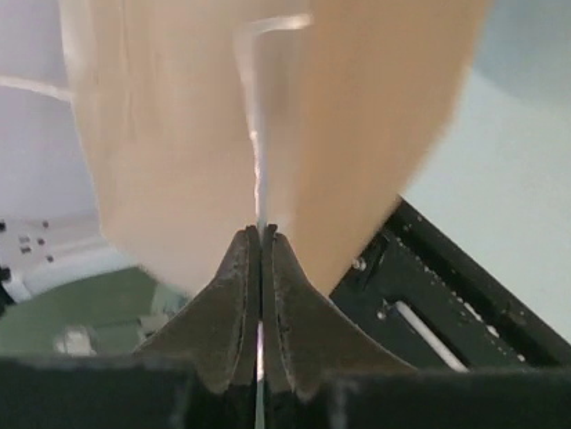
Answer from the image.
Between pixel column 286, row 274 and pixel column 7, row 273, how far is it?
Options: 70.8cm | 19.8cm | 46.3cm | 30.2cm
46.3cm
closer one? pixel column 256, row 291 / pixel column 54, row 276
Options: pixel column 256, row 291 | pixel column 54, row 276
pixel column 256, row 291
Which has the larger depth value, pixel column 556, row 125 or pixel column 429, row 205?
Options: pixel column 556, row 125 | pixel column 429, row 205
pixel column 429, row 205
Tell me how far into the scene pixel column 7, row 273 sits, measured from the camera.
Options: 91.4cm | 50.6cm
50.6cm
